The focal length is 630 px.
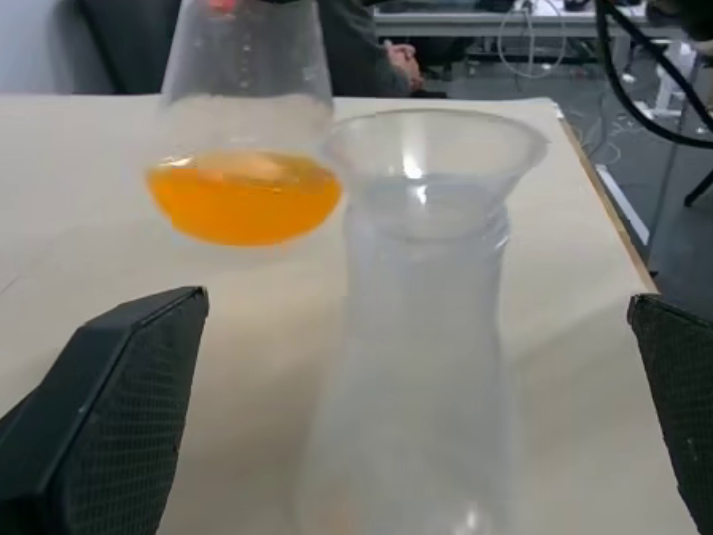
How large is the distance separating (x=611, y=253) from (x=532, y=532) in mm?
198

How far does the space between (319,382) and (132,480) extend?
0.643 feet

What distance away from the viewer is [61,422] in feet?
0.201

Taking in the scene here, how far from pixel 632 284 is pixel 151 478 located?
12.02 inches

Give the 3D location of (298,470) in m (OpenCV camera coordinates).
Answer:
(-0.021, 0.073, 0.226)

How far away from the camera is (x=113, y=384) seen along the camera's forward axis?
0.219 ft

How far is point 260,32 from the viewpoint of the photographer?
22.9 cm

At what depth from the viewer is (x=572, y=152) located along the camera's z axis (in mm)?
475

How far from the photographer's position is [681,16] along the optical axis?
0.292 m

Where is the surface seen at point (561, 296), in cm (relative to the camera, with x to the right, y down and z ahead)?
(10.7, 1.5, 32.3)

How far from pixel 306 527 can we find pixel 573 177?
0.329 meters

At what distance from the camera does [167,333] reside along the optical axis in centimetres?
8.4

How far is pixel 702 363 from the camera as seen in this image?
0.079 metres

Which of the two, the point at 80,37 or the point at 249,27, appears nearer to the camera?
the point at 249,27

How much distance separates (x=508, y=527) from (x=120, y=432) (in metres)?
0.170

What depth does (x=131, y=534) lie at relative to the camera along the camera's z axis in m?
0.069

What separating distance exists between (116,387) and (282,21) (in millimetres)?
194

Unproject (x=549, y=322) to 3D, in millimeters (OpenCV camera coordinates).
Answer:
(95, 27, 306)

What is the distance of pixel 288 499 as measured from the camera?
0.216 m
